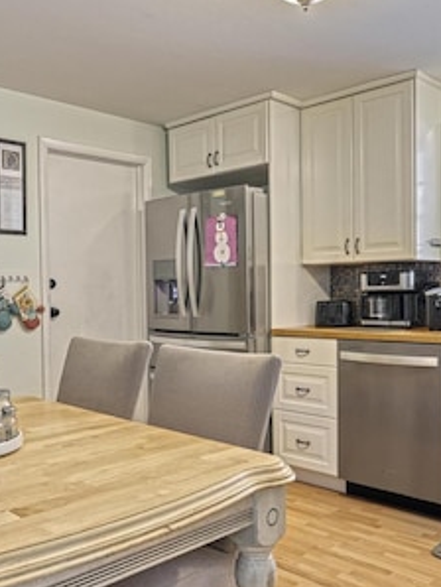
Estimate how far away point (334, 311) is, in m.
3.588
